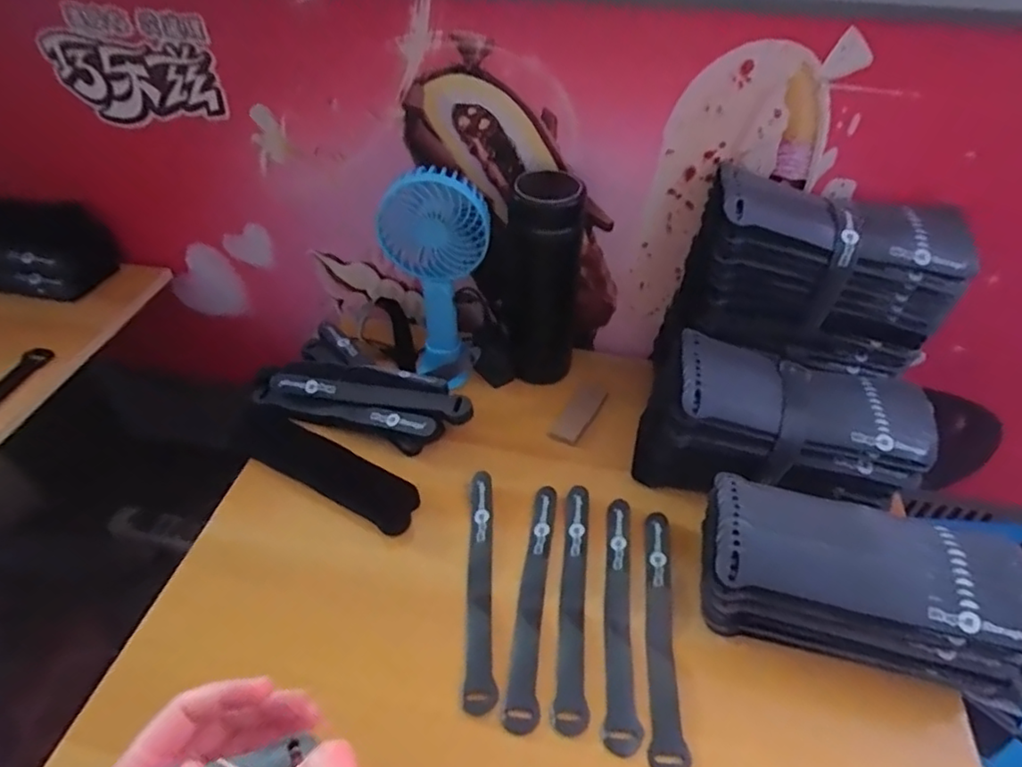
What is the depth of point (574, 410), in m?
0.617
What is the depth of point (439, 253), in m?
0.539
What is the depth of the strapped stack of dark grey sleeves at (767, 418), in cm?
52.3
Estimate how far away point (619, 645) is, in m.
0.463
